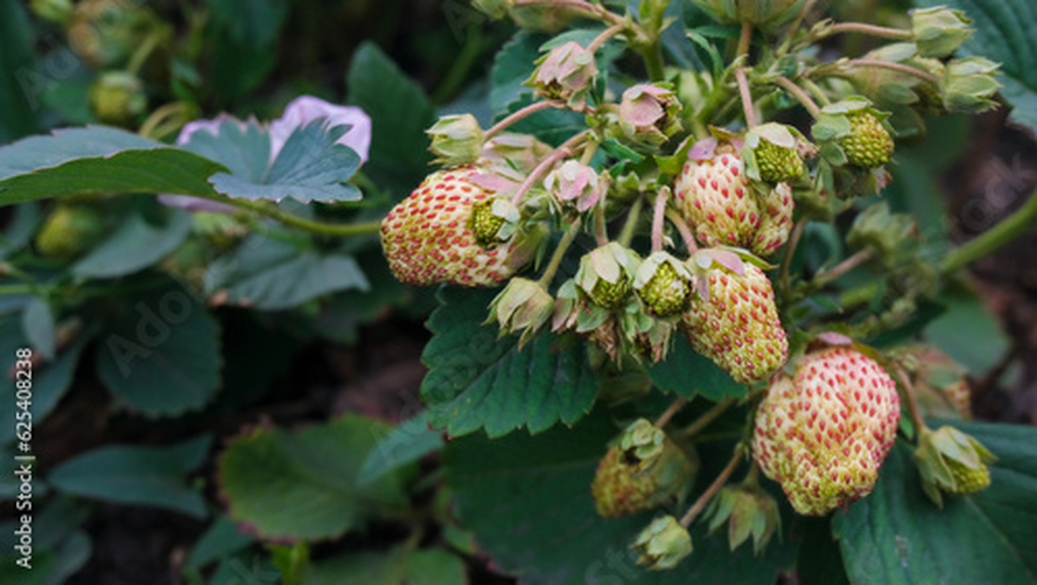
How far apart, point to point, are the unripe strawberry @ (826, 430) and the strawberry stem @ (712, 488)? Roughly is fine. ~3 centimeters
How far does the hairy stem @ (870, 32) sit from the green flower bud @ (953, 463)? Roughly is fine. ~9 centimeters
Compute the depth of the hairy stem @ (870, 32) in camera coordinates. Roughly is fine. ~27 centimeters
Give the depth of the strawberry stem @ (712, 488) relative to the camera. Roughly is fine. ~28 centimeters
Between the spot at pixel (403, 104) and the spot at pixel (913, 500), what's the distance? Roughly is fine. ~16 centimeters
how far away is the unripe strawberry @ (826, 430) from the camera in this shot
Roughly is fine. ~26 centimeters
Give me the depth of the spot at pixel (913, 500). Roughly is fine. ~29 centimeters
